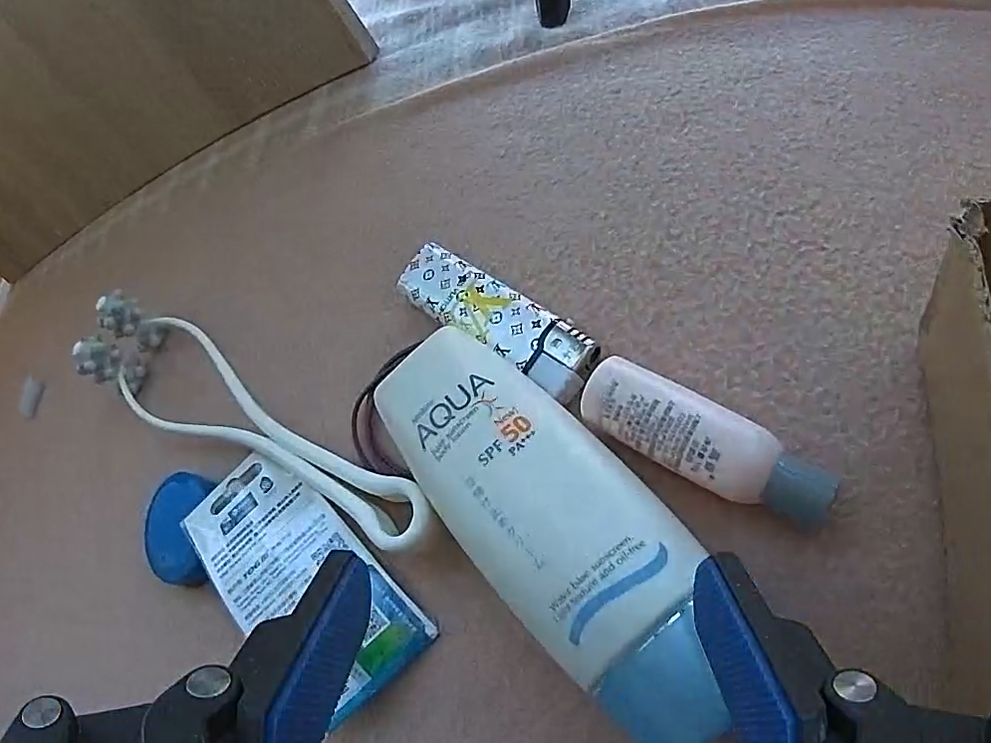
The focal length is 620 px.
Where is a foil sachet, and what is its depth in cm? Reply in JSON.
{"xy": [298, 559], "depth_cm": 20.0}
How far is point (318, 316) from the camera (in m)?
0.249
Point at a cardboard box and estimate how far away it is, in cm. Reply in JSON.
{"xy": [975, 429], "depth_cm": 9.7}
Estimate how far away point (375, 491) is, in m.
0.192
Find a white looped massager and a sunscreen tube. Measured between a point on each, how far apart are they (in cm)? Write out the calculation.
White looped massager: at (268, 444), depth ≈ 22.3 cm
Sunscreen tube: at (542, 539), depth ≈ 14.8 cm
Difference across the image ≈ 10.5 cm
Depth difference = 22.3 - 14.8 = 7.5 cm
Straight-line distance = √(difference across the image² + depth difference²) = √(10.5² + 7.5²) = 12.9 cm
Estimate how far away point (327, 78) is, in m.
0.314
